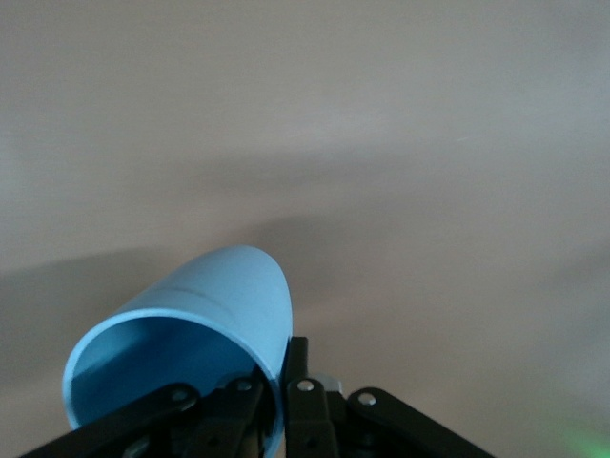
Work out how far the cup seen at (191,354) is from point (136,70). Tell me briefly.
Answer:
Somewhere around 20.1 cm.
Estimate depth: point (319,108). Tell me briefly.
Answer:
Somewhere near 32.3 cm.
